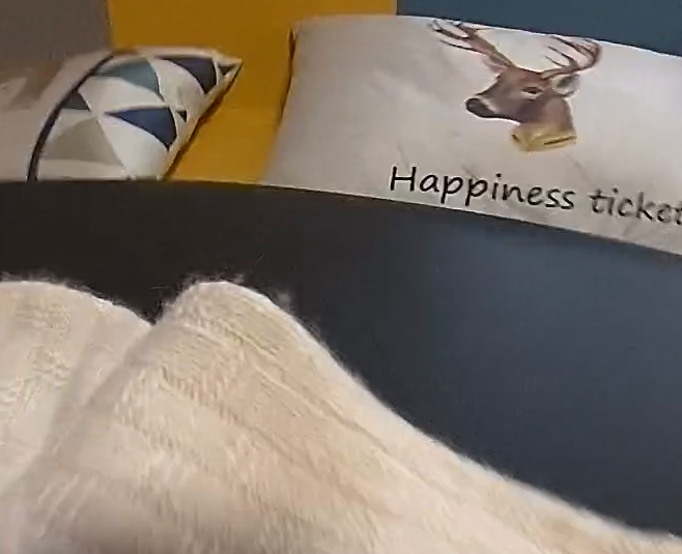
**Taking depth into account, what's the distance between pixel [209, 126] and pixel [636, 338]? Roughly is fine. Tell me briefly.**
Around 0.63 m, point to point.

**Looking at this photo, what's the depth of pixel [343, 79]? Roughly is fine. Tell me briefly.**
Maybe 0.61 m.

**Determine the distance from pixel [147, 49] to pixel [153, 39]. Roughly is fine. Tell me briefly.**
Looks like 0.07 m.

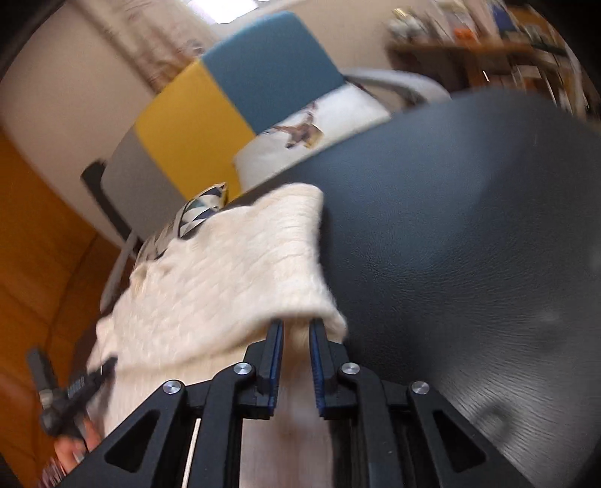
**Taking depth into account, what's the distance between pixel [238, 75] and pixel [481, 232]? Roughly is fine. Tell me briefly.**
Around 0.80 m, point to point.

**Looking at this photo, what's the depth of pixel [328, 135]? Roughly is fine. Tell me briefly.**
Maybe 0.50 m.

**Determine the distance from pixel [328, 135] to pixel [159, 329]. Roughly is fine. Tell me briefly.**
Looks like 0.53 m.

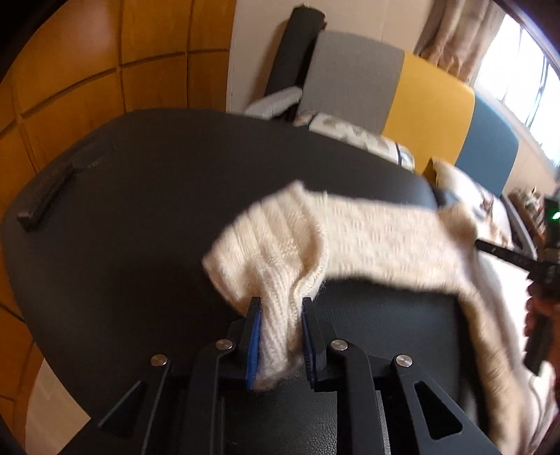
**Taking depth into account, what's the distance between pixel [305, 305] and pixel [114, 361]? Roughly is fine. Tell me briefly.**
Around 0.16 m, point to point.

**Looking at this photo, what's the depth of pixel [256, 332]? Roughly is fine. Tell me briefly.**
Maybe 0.09 m.

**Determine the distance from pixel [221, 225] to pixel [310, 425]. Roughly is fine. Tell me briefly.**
Looks like 0.20 m.

